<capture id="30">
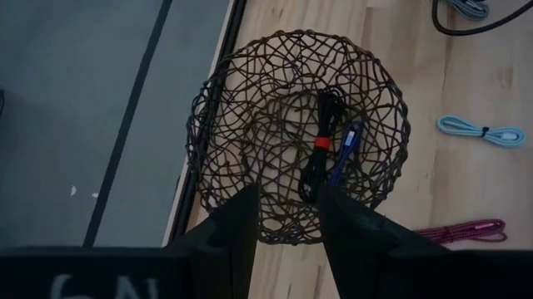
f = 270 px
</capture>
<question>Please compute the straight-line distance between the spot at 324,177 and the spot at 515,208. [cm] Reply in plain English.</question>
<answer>The spot at 324,177 and the spot at 515,208 sit about 26.8cm from each other.</answer>
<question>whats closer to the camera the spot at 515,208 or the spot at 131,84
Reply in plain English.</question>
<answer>Between the spot at 131,84 and the spot at 515,208, the nearer to the camera turns out to be the spot at 515,208.</answer>
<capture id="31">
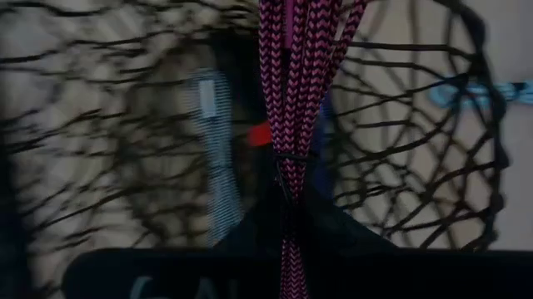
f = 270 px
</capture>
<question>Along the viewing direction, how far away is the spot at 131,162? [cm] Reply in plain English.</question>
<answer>The distance from the camera to the spot at 131,162 is 24.2cm.</answer>
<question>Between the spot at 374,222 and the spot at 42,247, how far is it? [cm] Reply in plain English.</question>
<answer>Straight-line distance, the spot at 42,247 to the spot at 374,222: 31.2cm.</answer>
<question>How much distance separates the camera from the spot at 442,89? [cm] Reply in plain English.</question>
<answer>Seen from the camera, the spot at 442,89 lies at a depth of 22.6cm.</answer>
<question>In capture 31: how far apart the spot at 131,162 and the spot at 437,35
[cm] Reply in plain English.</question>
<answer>The distance from the spot at 131,162 to the spot at 437,35 is 28.8cm.</answer>
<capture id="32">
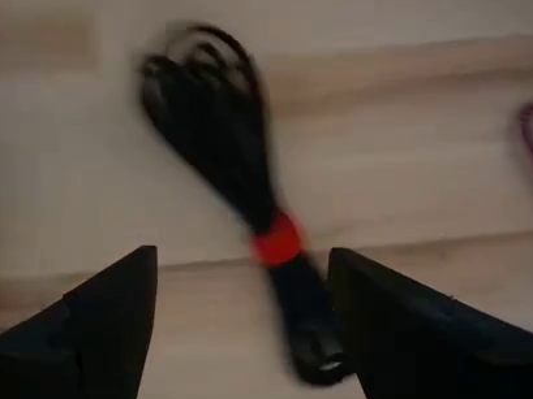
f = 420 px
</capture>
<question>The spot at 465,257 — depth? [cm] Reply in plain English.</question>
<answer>The distance between the lens and the spot at 465,257 is 23.0cm.</answer>
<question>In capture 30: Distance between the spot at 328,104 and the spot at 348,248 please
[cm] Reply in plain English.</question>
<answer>The distance from the spot at 328,104 to the spot at 348,248 is 39.4cm.</answer>
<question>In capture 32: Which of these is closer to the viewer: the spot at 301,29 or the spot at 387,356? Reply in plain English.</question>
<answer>From the camera's viewpoint, the closer of the spot at 301,29 and the spot at 387,356 is the spot at 387,356.</answer>
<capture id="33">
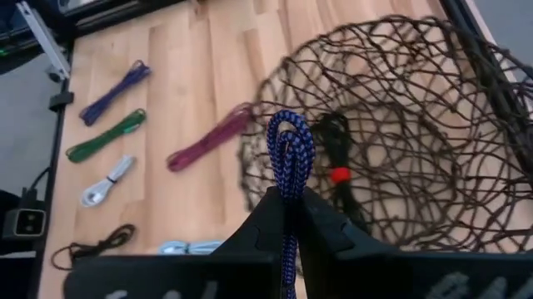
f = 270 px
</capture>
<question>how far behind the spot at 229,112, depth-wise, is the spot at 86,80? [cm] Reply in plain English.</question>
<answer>The spot at 86,80 is farther from the camera than the spot at 229,112 by 12.0cm.</answer>
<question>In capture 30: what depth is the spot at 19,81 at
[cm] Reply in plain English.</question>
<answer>Measured from the camera, the spot at 19,81 is 202.5cm away.</answer>
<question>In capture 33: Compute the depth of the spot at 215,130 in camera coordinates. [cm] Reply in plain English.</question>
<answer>The range from the camera to the spot at 215,130 is 44.9cm.</answer>
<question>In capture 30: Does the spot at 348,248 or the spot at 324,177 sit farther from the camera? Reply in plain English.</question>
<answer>Between the spot at 324,177 and the spot at 348,248, the one that lies farther from the camera is the spot at 324,177.</answer>
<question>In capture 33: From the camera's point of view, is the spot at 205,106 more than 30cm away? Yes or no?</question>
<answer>Yes</answer>
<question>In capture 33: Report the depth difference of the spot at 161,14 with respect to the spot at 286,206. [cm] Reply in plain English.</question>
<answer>Behind the spot at 286,206, at a greater camera distance, sits the spot at 161,14, by 48.9cm.</answer>
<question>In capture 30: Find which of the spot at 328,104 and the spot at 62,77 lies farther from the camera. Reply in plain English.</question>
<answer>Out of the spot at 328,104 and the spot at 62,77, the one further from the camera is the spot at 62,77.</answer>
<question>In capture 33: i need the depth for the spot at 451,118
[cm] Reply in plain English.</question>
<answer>The distance from the camera to the spot at 451,118 comes out to 36.8cm.</answer>
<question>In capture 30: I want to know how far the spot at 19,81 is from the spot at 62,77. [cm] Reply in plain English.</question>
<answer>The spot at 19,81 and the spot at 62,77 sit about 41.1cm from each other.</answer>
